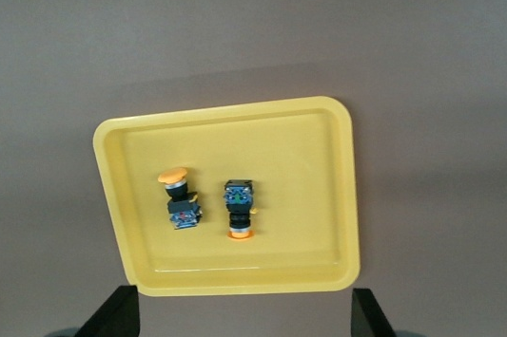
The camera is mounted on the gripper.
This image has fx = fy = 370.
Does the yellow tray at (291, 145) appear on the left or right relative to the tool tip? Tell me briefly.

Right for the yellow tray at (291, 145).

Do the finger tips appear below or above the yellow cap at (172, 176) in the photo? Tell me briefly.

The finger tips appear below the yellow cap at (172, 176) in the photo.

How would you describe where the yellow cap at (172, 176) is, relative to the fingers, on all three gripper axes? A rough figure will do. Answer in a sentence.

That's 117 millimeters left, 7 millimeters up and 317 millimeters forward.

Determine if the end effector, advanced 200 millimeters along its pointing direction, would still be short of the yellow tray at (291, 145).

Yep

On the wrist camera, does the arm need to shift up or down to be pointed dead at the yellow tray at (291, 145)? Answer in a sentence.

I'd say up.

